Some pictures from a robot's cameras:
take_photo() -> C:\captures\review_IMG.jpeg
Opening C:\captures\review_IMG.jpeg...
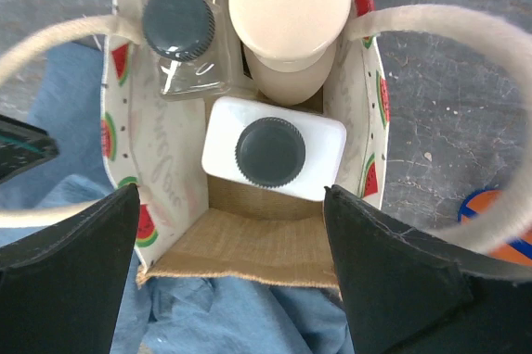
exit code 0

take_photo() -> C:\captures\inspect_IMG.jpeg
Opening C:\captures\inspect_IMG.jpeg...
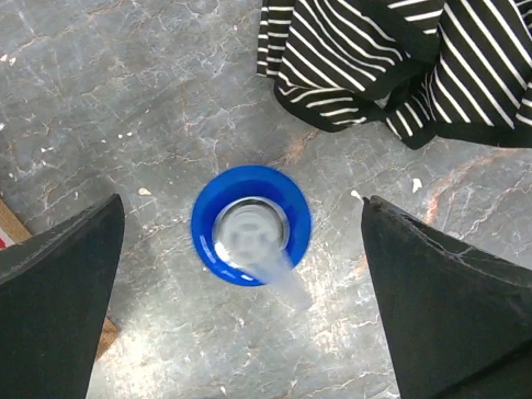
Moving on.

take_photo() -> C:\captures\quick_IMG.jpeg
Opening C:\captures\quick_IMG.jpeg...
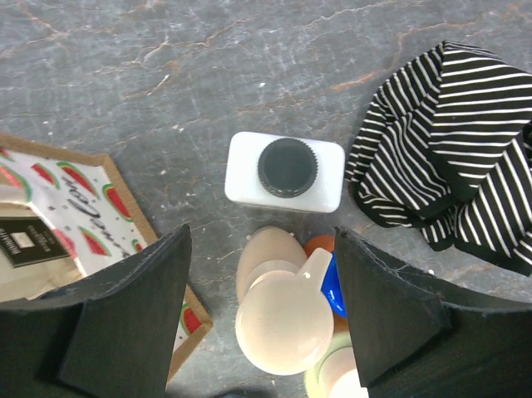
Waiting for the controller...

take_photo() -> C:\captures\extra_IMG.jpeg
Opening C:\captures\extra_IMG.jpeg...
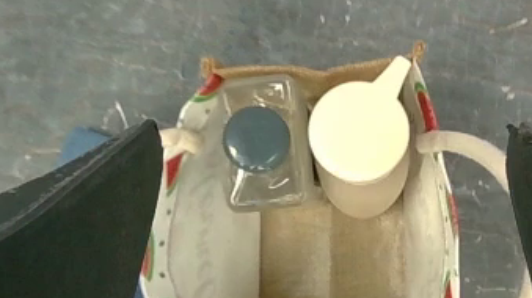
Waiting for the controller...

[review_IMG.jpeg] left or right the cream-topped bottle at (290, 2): right
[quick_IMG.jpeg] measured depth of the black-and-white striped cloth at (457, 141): 29.1 cm
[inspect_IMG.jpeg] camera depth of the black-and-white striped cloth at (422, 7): 23.8 cm
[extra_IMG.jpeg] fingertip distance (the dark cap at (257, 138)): 17.8 cm
